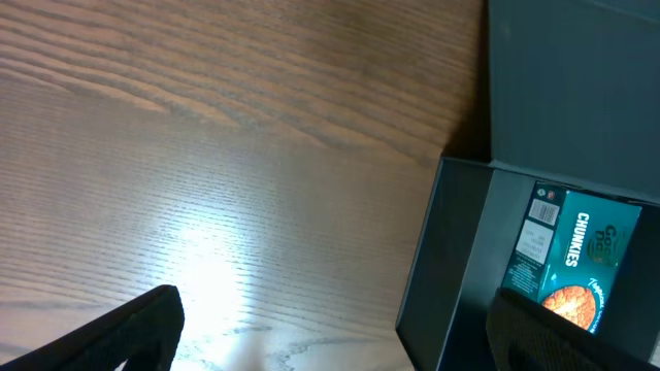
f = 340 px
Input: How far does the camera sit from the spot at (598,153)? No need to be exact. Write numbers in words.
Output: Twenty-five centimetres
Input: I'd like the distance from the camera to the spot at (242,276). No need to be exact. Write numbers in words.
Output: Thirty-one centimetres
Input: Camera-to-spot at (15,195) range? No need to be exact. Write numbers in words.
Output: Twenty-seven centimetres
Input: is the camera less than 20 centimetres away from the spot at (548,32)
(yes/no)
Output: No
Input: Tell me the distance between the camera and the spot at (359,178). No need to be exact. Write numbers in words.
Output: Thirty-one centimetres
